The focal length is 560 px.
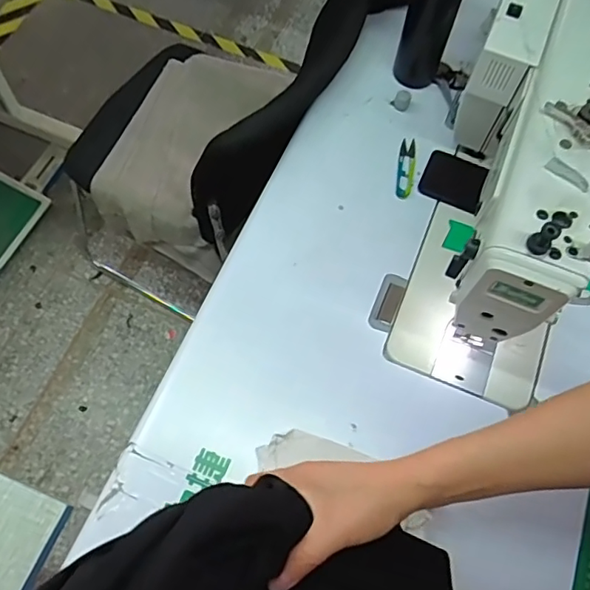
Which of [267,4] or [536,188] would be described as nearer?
[536,188]

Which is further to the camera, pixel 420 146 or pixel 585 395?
pixel 420 146

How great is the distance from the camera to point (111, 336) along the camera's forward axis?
142.3 cm

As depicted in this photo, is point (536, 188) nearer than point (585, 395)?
No

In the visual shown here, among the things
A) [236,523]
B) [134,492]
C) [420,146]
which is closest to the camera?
[236,523]

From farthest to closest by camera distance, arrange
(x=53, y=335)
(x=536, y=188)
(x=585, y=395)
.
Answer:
1. (x=53, y=335)
2. (x=536, y=188)
3. (x=585, y=395)

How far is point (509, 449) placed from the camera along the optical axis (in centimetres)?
41.0

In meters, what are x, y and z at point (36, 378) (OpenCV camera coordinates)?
(-0.636, 0.205, 1.379)

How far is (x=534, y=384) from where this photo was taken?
0.653 metres

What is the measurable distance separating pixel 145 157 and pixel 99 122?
14.4cm

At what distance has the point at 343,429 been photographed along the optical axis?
62.6 centimetres

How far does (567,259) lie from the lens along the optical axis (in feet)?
1.558

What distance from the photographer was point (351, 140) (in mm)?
785

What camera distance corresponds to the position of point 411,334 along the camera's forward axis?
669mm

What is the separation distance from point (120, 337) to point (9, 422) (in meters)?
0.318

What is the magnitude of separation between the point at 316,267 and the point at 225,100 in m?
0.660

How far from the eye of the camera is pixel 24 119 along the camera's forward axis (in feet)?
5.236

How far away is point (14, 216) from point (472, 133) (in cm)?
125.4

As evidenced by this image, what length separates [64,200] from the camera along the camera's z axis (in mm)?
1579

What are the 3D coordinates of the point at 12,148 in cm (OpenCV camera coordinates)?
(-80.9, -41.9, 160.6)

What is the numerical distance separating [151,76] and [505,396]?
956 millimetres

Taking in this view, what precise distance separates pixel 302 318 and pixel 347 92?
351 millimetres

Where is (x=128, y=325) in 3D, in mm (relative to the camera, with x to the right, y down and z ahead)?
(-427, 79, 1434)
